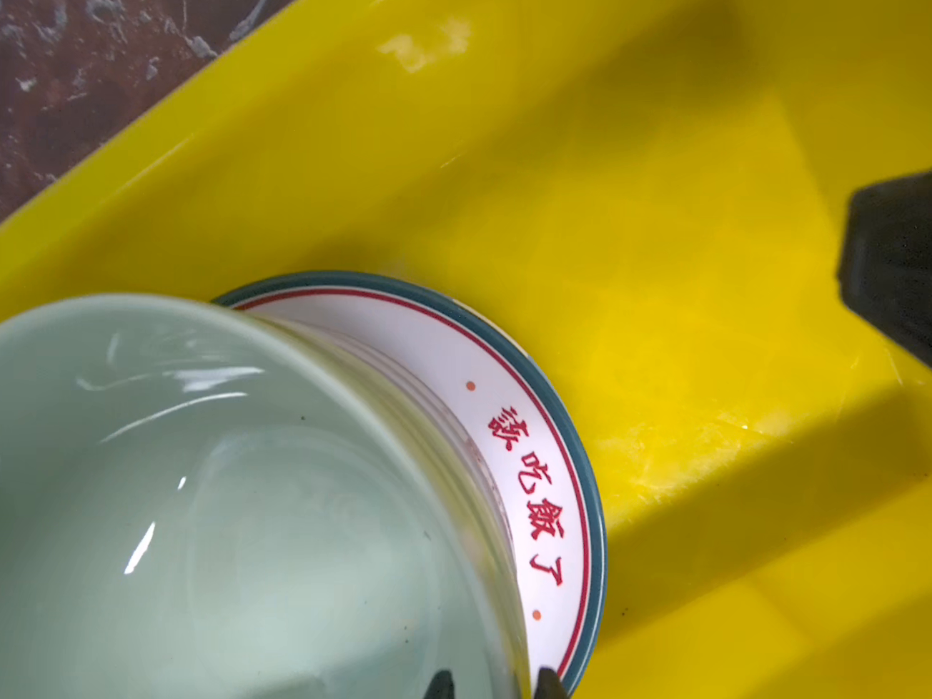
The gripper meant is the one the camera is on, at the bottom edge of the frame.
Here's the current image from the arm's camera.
[INFO] distance, fingertips to the pale green bowl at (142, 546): 10.6 centimeters
